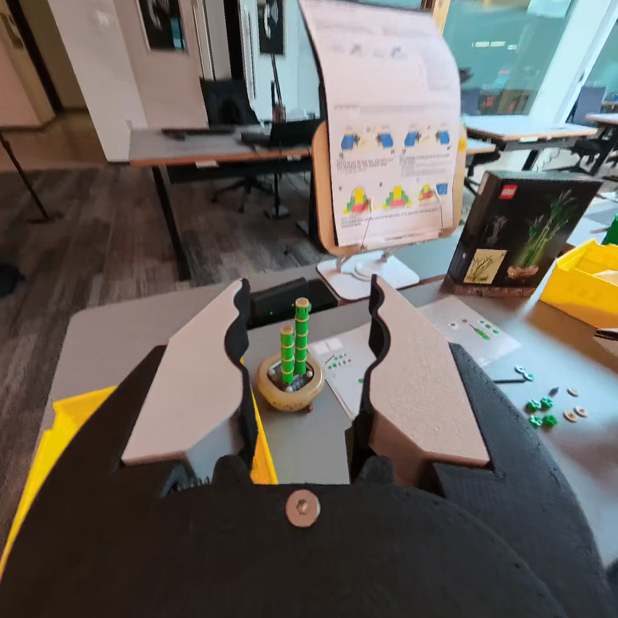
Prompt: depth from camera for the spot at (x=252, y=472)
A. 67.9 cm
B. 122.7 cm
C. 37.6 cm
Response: C

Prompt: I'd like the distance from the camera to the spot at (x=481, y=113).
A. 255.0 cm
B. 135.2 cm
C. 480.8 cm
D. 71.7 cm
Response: C

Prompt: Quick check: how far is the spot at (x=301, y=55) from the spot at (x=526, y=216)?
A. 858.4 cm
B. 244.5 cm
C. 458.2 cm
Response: C

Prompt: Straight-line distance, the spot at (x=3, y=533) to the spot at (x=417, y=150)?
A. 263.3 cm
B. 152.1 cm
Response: B

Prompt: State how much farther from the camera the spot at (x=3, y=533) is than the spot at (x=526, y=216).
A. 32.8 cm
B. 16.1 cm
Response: A

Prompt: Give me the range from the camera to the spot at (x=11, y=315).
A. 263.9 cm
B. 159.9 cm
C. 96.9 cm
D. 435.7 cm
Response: B

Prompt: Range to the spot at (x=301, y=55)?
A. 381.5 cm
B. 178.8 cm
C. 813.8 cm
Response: A

